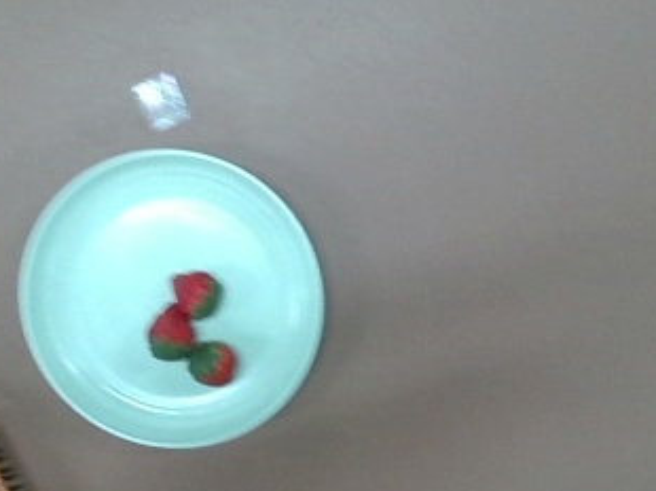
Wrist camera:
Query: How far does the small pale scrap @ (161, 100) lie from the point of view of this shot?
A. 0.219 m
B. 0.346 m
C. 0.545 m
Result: C
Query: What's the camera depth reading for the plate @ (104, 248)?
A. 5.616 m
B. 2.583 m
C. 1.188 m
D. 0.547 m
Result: D
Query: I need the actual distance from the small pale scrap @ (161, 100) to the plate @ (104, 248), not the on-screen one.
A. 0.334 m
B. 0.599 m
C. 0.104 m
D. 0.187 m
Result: C
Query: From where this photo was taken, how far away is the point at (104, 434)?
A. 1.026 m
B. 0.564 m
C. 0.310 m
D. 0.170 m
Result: B
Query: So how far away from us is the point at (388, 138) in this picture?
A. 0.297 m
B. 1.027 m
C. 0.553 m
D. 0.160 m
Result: C
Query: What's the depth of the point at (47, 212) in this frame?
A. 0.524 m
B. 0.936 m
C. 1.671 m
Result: A
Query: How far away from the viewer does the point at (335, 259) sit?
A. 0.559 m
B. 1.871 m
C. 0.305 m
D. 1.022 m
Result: A
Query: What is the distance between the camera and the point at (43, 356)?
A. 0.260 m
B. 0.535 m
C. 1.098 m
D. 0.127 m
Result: B
